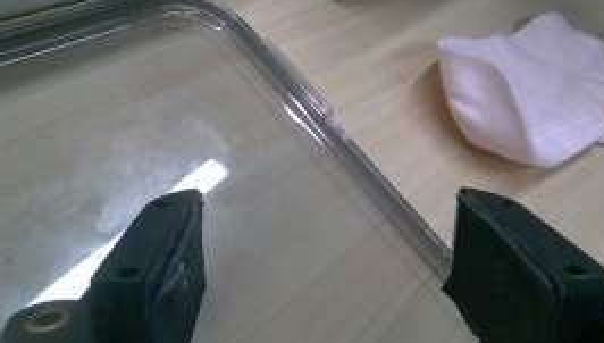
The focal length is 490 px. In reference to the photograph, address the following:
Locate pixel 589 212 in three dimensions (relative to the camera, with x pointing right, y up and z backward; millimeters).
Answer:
(137, -20, -240)

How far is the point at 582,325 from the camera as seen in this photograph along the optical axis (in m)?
0.07

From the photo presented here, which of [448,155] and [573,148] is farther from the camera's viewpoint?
[573,148]

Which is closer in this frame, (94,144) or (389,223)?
(94,144)

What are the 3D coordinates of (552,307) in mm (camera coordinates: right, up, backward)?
(34, -18, -66)

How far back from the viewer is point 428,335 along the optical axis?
0.16 meters

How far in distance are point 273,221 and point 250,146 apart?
0.03m

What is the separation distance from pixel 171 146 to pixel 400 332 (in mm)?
95

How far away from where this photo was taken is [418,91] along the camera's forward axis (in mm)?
230

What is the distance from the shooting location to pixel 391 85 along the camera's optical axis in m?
0.22

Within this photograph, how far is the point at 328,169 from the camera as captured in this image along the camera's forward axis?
0.18m

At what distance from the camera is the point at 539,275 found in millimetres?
68

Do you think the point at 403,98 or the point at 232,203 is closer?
the point at 232,203

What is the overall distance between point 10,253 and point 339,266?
0.10 m

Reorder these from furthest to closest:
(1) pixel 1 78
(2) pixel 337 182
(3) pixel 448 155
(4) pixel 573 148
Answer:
(4) pixel 573 148
(3) pixel 448 155
(2) pixel 337 182
(1) pixel 1 78

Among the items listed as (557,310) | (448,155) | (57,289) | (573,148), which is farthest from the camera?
(573,148)

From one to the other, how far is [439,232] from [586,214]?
95mm

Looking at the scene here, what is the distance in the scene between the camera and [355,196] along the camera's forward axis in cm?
18.0

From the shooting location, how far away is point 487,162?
0.739ft

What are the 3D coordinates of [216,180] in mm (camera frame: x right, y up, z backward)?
(-28, -3, -159)

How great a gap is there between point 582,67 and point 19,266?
308mm

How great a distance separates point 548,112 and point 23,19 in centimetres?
23.4

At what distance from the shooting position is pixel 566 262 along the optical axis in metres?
0.07
